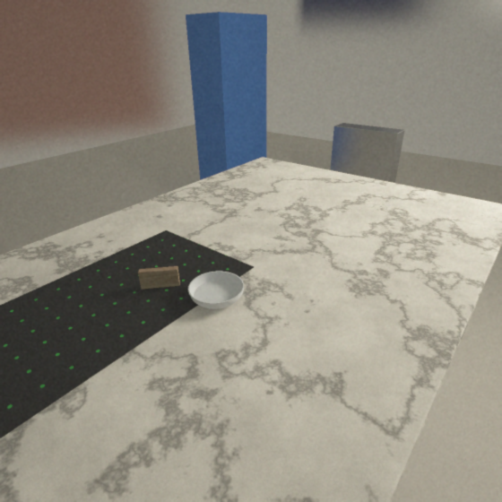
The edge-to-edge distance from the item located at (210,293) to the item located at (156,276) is 0.9 inches.
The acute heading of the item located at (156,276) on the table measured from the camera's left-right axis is 7 degrees.
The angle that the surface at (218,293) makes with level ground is 0 degrees.
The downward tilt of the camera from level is 30 degrees.
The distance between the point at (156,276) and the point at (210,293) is 3.2 inches.
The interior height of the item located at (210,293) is 0.5 inches.
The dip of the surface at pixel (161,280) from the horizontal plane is 90 degrees.
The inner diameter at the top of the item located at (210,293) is 2.8 inches.
